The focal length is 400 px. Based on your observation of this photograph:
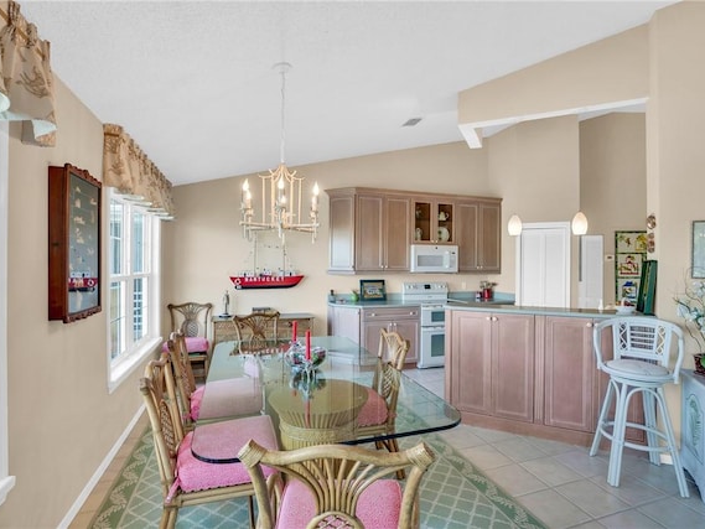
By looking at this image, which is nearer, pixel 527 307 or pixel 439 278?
pixel 527 307

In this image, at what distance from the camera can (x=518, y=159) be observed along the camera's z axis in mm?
5657

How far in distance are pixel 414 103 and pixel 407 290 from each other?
274 cm

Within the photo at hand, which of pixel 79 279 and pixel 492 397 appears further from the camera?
pixel 492 397

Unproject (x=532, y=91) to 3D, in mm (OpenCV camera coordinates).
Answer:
(1591, -1533, 3526)

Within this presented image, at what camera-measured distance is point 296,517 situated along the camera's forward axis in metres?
1.51

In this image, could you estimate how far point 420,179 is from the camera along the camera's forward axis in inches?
235

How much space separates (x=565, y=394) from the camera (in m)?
3.20

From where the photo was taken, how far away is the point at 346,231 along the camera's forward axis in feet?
17.8

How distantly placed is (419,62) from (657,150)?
6.28 feet

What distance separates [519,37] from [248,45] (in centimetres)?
196

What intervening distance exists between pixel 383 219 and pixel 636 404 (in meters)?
3.48

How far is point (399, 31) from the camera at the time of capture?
7.79ft

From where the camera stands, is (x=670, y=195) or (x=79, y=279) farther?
(x=670, y=195)

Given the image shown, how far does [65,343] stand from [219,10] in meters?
1.90

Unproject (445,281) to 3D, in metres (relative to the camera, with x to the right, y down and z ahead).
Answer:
(1.41, 0.26, 6.06)

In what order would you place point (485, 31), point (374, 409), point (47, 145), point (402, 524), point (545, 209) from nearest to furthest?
point (402, 524) < point (47, 145) < point (374, 409) < point (485, 31) < point (545, 209)

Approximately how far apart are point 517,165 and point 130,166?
4.85m

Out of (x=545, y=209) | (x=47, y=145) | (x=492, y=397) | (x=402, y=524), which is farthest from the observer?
(x=545, y=209)

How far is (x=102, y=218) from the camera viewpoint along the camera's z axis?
2768mm

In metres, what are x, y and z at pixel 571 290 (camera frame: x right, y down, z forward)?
(2.97, 0.35, 5.38)

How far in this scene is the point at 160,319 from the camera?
15.7ft

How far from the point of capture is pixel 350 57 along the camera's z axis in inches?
100
